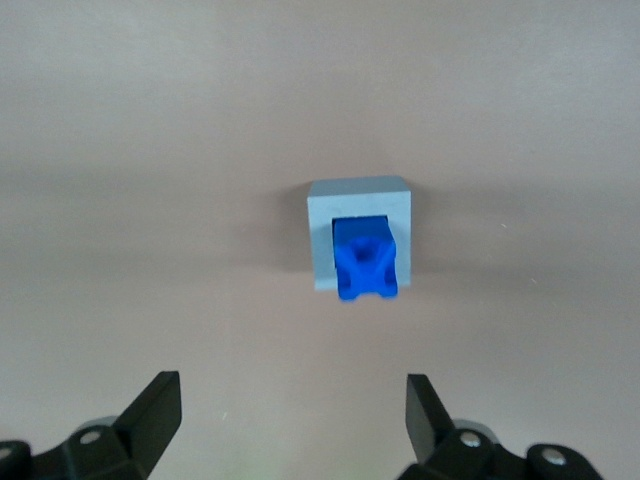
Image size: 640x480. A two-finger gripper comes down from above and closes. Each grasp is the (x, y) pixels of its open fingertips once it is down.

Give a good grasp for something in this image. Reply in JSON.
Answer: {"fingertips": [[310, 259], [420, 260]]}

